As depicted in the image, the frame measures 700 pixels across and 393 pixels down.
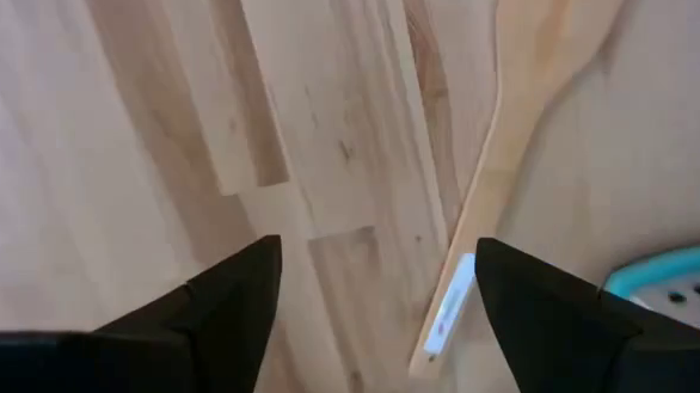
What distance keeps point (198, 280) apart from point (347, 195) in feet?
0.551

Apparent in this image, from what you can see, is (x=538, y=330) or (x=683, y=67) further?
(x=683, y=67)

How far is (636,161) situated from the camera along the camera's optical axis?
233mm

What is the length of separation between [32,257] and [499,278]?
0.300 metres

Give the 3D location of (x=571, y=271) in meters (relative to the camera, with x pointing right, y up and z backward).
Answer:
(0.143, -0.049, -0.250)

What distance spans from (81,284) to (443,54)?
27.9 centimetres

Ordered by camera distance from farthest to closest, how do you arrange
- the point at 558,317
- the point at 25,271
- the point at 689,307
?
the point at 25,271 > the point at 689,307 > the point at 558,317

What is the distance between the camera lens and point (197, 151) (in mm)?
238

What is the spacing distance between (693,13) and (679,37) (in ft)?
0.043

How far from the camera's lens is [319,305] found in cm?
26.0

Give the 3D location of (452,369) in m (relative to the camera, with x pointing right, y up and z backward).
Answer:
(0.071, -0.120, -0.269)

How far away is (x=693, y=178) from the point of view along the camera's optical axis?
234 mm

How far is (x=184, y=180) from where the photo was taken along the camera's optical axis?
0.795 ft

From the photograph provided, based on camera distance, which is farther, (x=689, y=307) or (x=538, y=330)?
(x=689, y=307)

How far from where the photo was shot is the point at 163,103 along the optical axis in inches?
9.11

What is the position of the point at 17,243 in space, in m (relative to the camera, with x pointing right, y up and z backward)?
(-0.224, -0.031, -0.255)

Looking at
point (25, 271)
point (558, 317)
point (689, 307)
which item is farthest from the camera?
point (25, 271)

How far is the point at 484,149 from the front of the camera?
0.758 feet

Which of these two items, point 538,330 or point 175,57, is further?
point 175,57

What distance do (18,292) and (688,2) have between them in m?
0.453

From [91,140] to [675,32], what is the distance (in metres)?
0.349

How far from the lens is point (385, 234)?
0.812 ft

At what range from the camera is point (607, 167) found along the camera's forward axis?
0.234m
